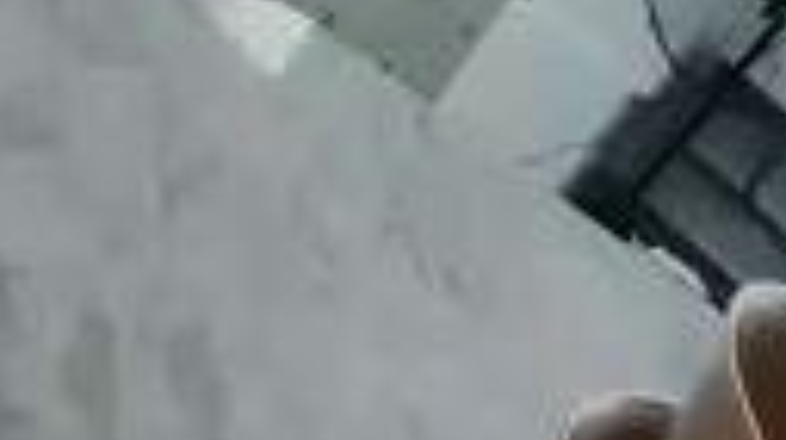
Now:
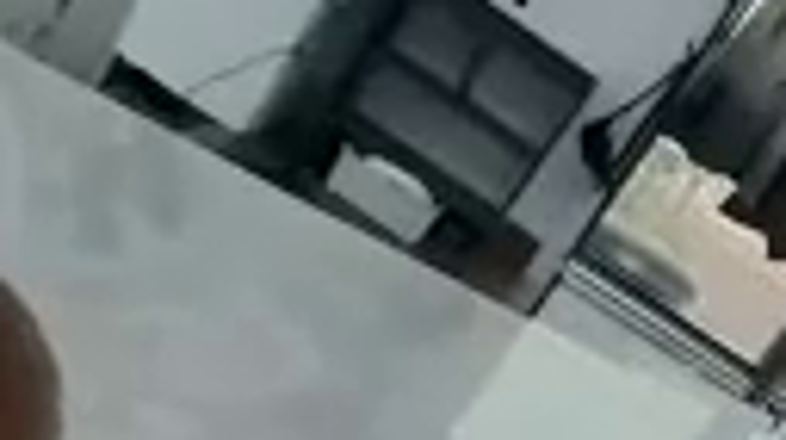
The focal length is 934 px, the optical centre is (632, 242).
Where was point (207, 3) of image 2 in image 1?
[521, 87]
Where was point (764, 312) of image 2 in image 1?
out of view
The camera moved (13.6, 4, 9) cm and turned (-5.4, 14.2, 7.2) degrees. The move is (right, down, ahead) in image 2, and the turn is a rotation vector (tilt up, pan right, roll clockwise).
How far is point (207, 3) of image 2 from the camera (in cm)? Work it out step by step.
Same point in image 1: (521, 87)
Lens distortion: too large to triangulate
Depth by eye ≈ 262.4 cm
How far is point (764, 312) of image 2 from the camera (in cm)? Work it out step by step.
Same point in image 1: out of view, so can't triangulate
Depth by eye ≈ 376.6 cm
